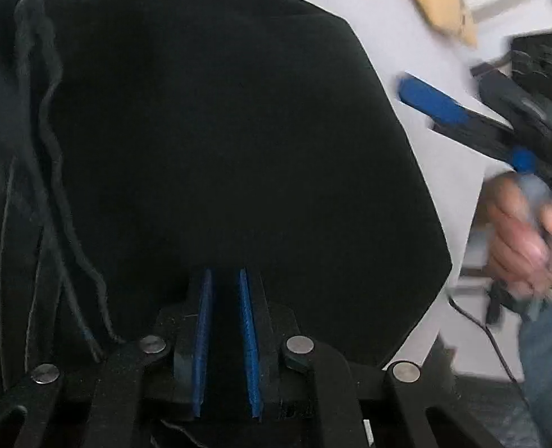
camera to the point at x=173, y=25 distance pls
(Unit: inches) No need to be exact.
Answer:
6 inches
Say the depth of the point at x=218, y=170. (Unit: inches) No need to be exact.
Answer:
6 inches
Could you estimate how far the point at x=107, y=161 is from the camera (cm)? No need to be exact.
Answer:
12 centimetres
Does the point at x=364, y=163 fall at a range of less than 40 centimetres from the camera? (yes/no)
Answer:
Yes
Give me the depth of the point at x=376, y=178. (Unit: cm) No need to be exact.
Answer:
23 centimetres
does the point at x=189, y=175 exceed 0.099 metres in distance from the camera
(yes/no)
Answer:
Yes
